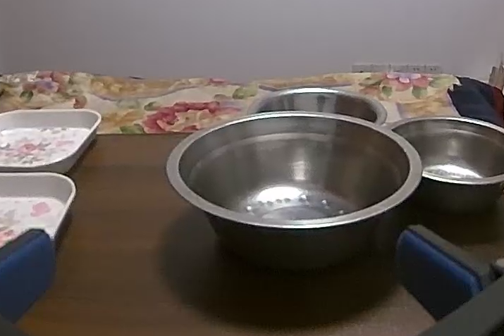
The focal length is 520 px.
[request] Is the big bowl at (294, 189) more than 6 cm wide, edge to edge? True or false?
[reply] true
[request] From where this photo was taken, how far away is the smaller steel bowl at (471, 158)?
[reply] It's about 43.1 cm away.
